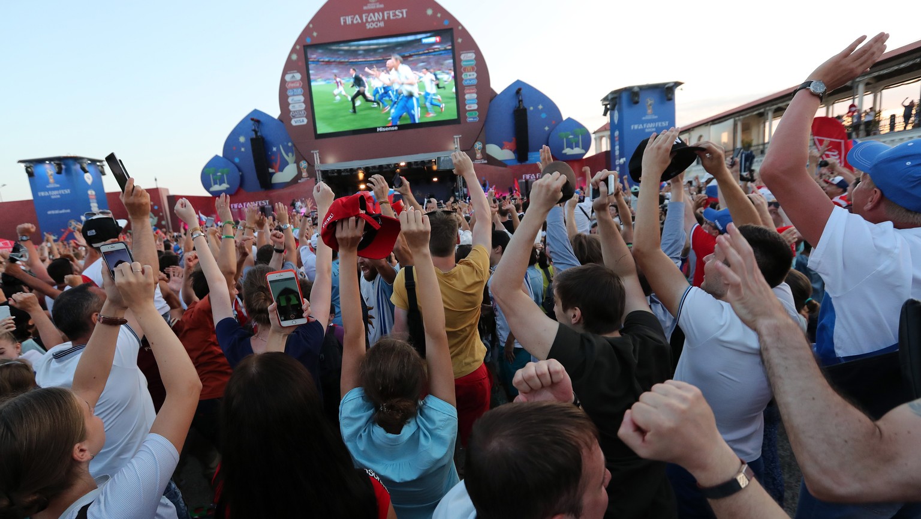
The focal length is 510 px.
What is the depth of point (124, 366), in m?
1.544
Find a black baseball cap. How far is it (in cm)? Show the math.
Location: (673, 168)
Endpoints: (628, 166), (704, 149)
Apparent span = √((704 - 628)² + (166 - 149)²) = 78 px
Actual span ≈ 24.4 cm
Depth = focal length × actual span / apparent span = 510 × 24.4 / 78 = 159.5 cm
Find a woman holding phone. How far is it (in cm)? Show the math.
Location: (259, 295)
Endpoints: (184, 199), (317, 378)
Apparent span = √((317 - 184)² + (378 - 199)²) = 223 px
Actual span ≈ 74.3 cm
Depth = focal length × actual span / apparent span = 510 × 74.3 / 223 = 169.9 cm
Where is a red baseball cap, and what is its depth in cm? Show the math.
Location: (373, 227)
Endpoints: (329, 211), (394, 242)
Apparent span = √((394 - 329)² + (242 - 211)²) = 72 px
Actual span ≈ 22.6 cm
Depth = focal length × actual span / apparent span = 510 × 22.6 / 72 = 160.1 cm
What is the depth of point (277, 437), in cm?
103.2
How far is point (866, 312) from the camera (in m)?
1.237
